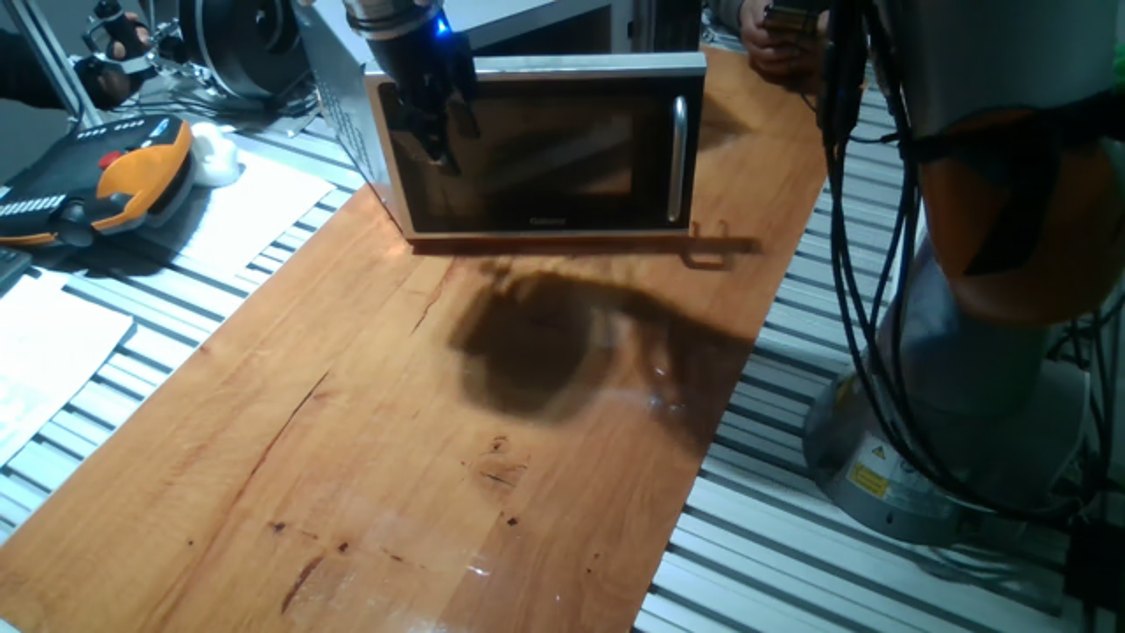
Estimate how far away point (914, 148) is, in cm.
51.3
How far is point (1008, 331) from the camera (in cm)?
51.5
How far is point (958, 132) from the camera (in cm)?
48.2
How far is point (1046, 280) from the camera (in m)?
0.485
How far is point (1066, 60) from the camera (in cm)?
44.4
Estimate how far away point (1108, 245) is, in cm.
47.4
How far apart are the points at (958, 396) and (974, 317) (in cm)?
15.9
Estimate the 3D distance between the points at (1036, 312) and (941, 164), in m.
0.108
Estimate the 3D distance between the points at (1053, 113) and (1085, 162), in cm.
3.4
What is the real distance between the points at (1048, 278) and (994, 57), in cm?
13.5
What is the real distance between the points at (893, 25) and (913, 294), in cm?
26.7
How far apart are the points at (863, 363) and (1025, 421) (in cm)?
13.3
